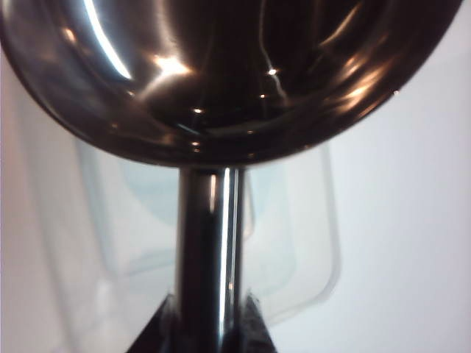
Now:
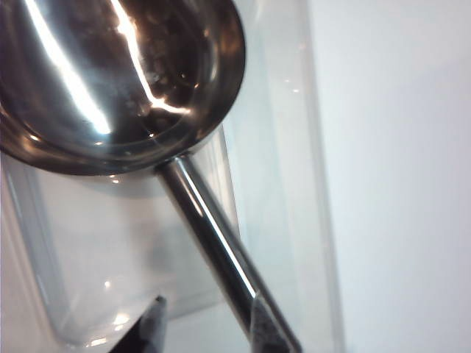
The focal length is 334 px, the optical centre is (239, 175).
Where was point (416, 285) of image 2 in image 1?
[384, 240]
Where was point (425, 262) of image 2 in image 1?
[392, 222]
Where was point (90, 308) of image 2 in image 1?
[130, 227]
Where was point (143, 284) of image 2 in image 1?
[173, 212]
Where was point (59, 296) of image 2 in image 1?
[108, 214]
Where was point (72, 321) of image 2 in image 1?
[116, 237]
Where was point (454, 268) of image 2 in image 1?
[415, 230]
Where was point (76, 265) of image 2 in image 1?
[124, 192]
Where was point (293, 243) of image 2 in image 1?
[290, 194]
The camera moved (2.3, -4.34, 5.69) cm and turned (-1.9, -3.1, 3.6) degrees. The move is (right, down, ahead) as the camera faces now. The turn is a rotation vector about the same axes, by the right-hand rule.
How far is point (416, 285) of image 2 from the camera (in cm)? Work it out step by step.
In image 1: (384, 240)
Lens distortion: small
Without the rotation = (384, 240) rotated by (1.9, 3.1, -3.6) degrees = (409, 220)
Disparity in y = 220 - 285 = -65 px
Pixels from centre = 220 - 175 = 45 px
Depth = (focal length * move down - pixels from centre * move ahead) / disparity = (334 * (-4.34) - 45 * 5.69) / (-65) = (-1449.56 - 256.05) / (-65) = -1705.61 / (-65) = 26.2 cm
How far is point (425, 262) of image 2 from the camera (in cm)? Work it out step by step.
In image 1: (392, 222)
Lens distortion: small
Without the rotation = (392, 222) rotated by (1.9, 3.1, -3.6) degrees = (416, 201)
Disparity in y = 201 - 262 = -61 px
Pixels from centre = 201 - 175 = 26 px
Depth = (focal length * move down - pixels from centre * move ahead) / disparity = (334 * (-4.34) - 26 * 5.69) / (-61) = (-1449.56 - 147.94) / (-61) = -1597.5 / (-61) = 26.2 cm
